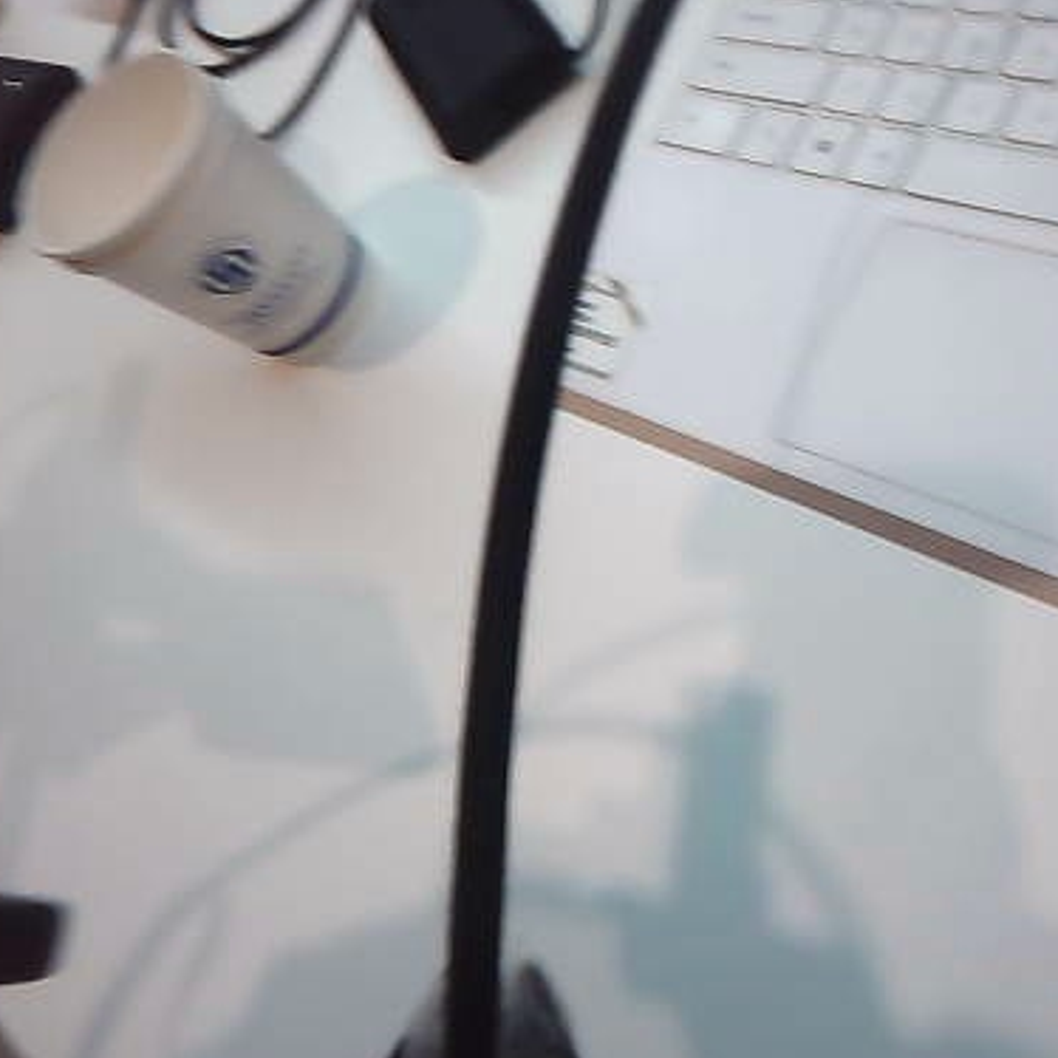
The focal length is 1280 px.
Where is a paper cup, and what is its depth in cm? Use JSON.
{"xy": [159, 199], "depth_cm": 37.0}
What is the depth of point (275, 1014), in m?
0.36
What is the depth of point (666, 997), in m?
0.30
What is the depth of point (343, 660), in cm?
39.3
